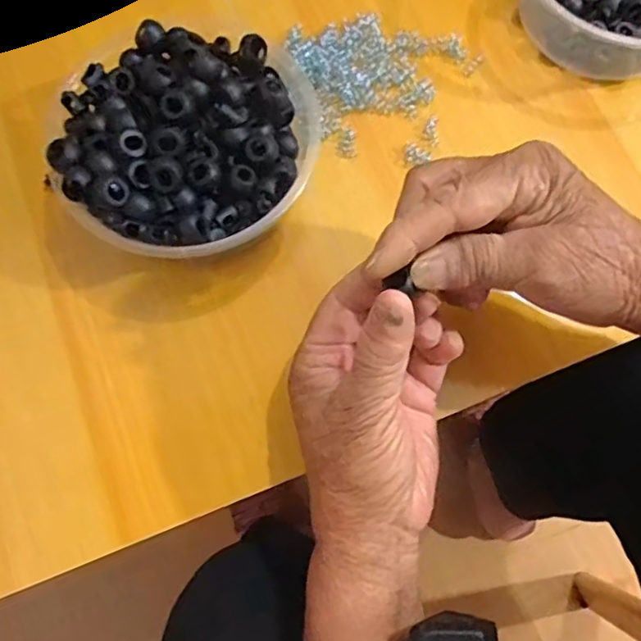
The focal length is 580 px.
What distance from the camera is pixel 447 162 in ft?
0.863

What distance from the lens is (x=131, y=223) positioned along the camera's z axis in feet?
0.948

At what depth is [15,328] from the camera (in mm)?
334

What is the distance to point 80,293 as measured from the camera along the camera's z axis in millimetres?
341

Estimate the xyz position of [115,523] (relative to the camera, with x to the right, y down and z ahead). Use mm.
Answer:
(-109, 107, 306)

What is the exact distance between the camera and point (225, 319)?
0.336 meters

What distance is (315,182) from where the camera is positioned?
36.0 centimetres

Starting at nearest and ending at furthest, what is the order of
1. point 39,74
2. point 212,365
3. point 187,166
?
1. point 187,166
2. point 212,365
3. point 39,74

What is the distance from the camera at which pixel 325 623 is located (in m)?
0.249

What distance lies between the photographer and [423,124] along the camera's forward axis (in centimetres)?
37.3

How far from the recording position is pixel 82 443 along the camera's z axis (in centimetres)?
31.8

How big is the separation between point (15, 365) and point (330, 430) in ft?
0.641

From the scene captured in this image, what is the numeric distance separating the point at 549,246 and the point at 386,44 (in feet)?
0.715

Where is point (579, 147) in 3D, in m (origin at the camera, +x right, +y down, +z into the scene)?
(0.164, -0.109, 0.366)

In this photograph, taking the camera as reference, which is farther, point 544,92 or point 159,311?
point 544,92

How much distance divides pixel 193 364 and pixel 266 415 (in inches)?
2.01

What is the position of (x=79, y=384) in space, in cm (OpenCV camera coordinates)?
(-13.6, 3.6, 32.7)

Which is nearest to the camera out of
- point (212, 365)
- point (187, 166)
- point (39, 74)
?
point (187, 166)

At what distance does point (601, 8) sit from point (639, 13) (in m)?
0.024

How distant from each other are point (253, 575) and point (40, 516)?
0.119 metres

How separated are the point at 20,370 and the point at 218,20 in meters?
0.259

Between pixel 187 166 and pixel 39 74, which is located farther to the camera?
pixel 39 74
